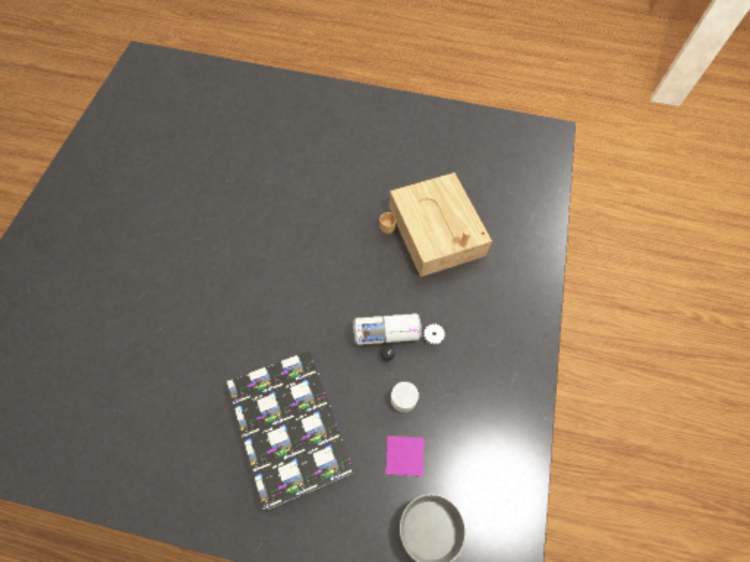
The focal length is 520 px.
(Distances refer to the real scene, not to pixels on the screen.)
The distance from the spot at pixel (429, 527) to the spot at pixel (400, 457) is 128 millimeters.
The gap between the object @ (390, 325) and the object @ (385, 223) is 217 millimeters.
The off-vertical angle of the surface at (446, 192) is 90 degrees.
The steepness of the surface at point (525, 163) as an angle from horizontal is 0 degrees.
